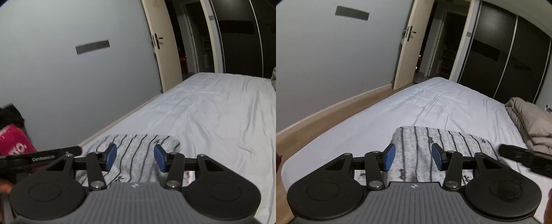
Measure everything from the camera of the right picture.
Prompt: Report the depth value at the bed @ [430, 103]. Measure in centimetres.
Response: 72.5 cm.

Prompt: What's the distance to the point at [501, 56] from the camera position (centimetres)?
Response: 182.4 cm.

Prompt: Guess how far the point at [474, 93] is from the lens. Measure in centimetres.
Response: 126.0 cm.

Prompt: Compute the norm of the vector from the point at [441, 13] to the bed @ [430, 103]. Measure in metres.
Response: 3.326 m.

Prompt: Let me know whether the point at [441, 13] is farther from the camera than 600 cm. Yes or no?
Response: No.

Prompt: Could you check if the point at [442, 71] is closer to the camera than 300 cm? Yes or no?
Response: No.

